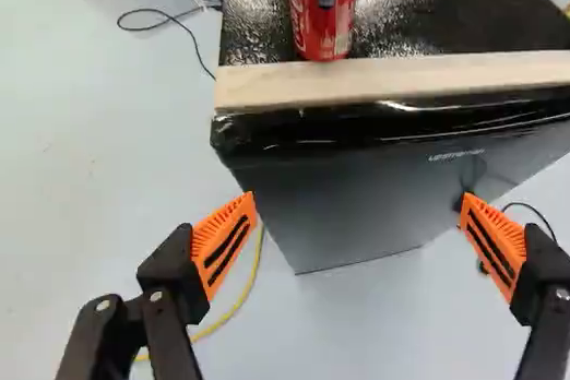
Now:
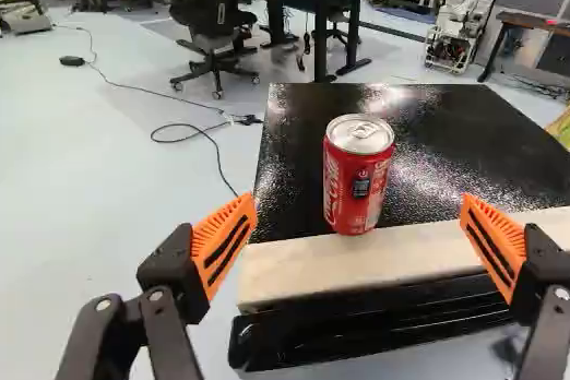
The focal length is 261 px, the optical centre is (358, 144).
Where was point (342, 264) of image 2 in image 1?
[313, 84]
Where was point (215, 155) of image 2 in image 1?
[192, 45]
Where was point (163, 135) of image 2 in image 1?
[130, 23]
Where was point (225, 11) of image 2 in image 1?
out of view
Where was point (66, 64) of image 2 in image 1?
out of view
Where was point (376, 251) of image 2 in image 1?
[346, 75]
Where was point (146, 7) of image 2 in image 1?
out of view
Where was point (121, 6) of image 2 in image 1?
out of view
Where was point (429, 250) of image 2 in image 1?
[397, 76]
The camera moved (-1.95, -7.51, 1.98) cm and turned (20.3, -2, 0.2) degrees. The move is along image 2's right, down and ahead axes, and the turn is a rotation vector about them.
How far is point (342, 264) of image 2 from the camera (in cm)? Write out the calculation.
Same point in image 1: (313, 84)
Lens distortion: small
Without the rotation = (313, 84) rotated by (-20.3, 2, -0.2) degrees = (323, 178)
Parallax in y = 178 - 264 = -86 px
Pixels from centre = 178 - 144 = 34 px
Depth = (focal length * move down - pixels from centre * move ahead) / parallax = (261 * (-7.51) - 34 * 1.98) / (-86) = (-1960.11 - 67.32) / (-86) = -2027.43 / (-86) = 23.6 cm
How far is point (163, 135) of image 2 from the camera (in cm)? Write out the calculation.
Same point in image 1: (130, 23)
Lens distortion: small
Without the rotation = (130, 23) rotated by (-20.3, 2, -0.2) degrees = (164, 126)
Parallax in y = 126 - 135 = -9 px, too small to triangulate
Depth by eye ~ 155.4 cm
